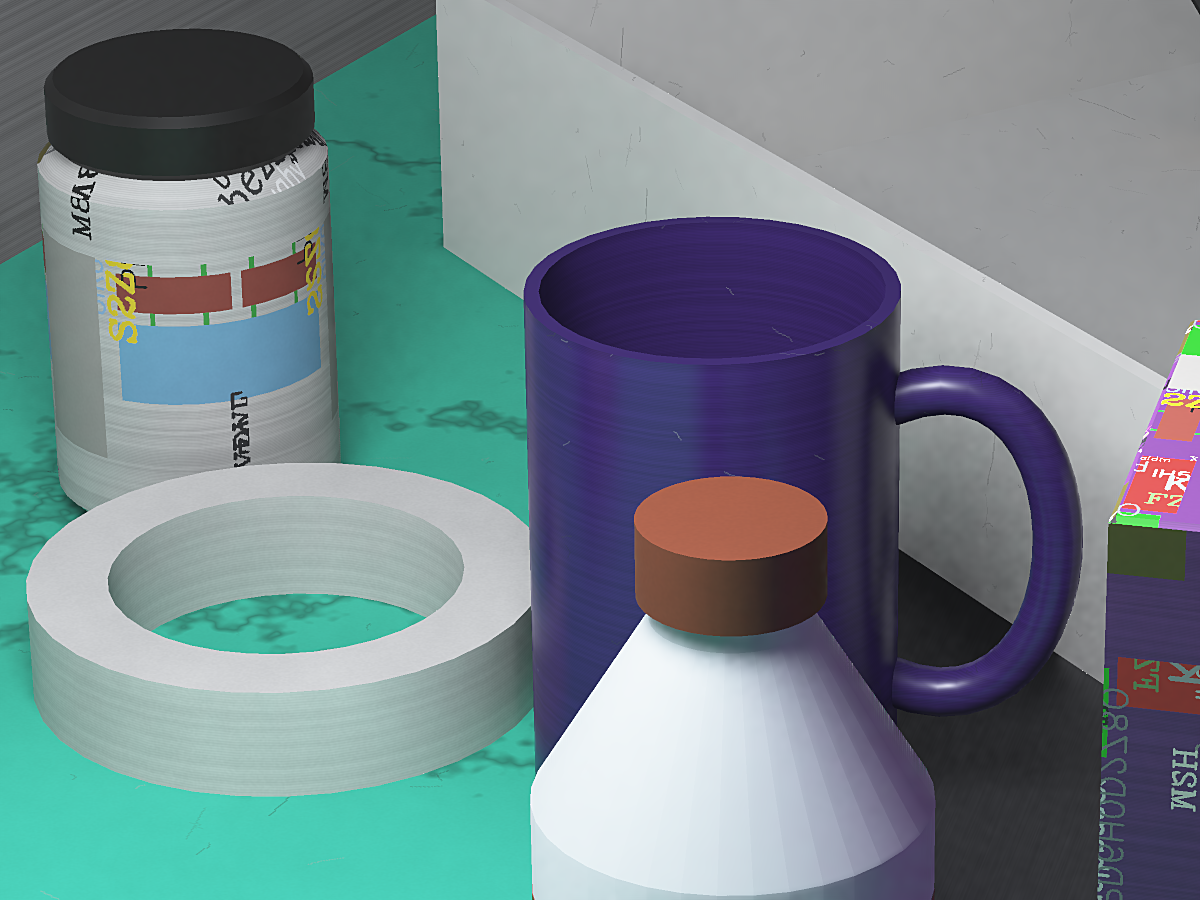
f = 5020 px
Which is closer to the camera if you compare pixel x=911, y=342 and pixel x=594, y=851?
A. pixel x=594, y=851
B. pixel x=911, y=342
A. pixel x=594, y=851
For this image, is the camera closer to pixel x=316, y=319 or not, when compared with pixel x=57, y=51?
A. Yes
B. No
A. Yes
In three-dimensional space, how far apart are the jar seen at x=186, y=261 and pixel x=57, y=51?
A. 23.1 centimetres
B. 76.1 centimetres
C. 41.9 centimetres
C. 41.9 centimetres
